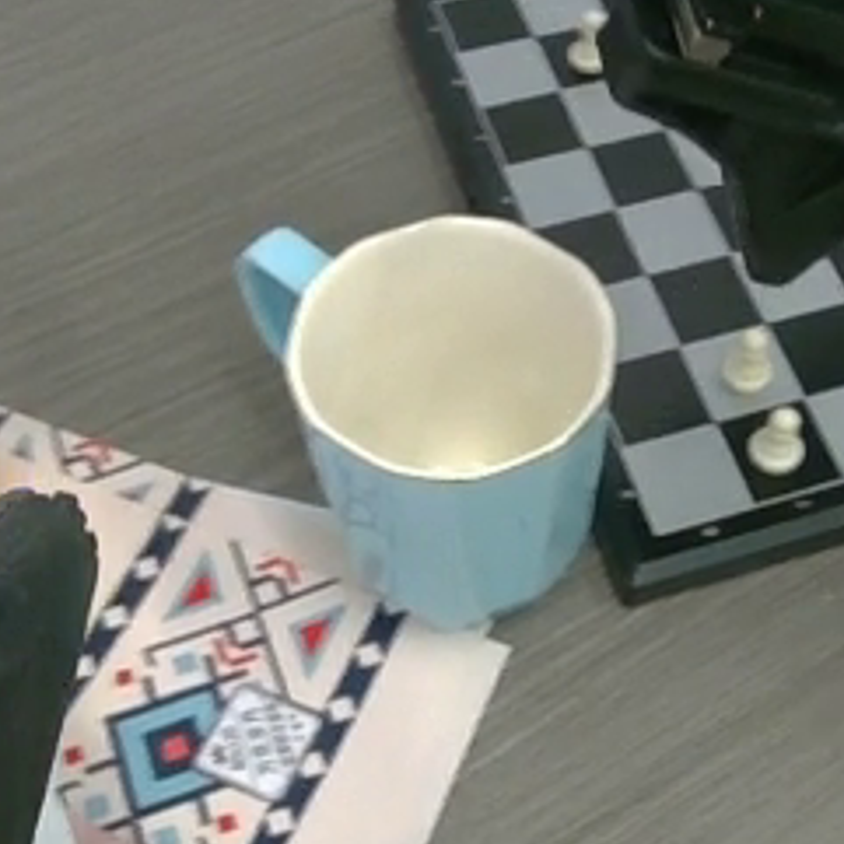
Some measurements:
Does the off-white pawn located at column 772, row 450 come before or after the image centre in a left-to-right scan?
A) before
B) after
B)
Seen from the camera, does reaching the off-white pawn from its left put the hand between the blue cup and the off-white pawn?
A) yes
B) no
A)
